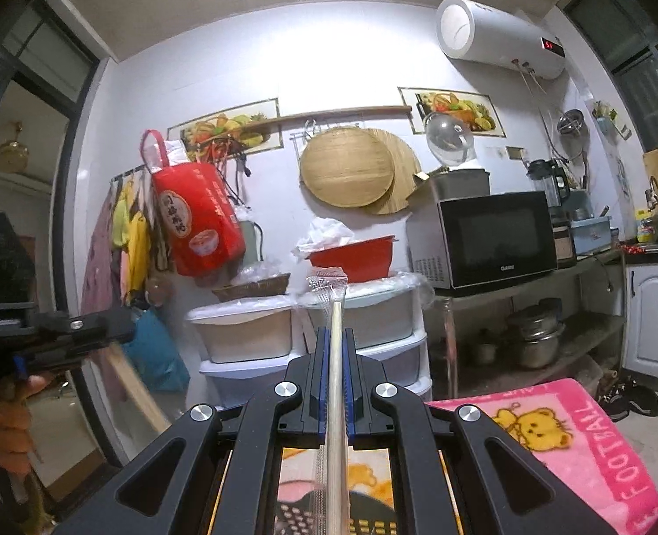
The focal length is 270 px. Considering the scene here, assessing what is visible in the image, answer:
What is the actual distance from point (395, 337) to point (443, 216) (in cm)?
36.8

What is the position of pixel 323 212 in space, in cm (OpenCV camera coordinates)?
(-2.1, -22.0, 106.6)

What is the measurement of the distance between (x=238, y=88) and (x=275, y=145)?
0.425 meters

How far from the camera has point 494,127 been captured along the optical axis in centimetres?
111.4

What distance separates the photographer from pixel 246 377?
71.3 centimetres

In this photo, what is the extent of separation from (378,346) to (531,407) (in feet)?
1.444

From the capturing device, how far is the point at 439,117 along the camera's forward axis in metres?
1.072

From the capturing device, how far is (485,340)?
3.058 ft

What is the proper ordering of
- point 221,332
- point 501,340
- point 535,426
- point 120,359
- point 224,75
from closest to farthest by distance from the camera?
point 120,359 < point 535,426 < point 221,332 < point 501,340 < point 224,75

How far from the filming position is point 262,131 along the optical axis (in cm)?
106.9

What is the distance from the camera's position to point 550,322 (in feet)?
2.278

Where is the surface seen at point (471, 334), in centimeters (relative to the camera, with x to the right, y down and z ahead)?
(61.2, 28.9, 102.0)

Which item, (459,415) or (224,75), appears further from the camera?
(224,75)

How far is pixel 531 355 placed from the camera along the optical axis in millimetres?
724

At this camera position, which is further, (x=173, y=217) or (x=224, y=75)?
(x=224, y=75)

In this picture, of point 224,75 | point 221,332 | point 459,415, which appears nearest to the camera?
point 459,415

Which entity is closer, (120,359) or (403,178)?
(120,359)

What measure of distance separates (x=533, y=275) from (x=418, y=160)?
67.8 cm

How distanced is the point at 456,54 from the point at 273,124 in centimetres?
111.7

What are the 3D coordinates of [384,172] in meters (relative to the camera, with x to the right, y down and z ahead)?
(0.225, -0.385, 1.037)

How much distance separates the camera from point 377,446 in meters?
0.064

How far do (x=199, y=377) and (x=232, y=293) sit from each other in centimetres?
54.8

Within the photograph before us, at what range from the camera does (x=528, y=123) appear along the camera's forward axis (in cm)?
111.8
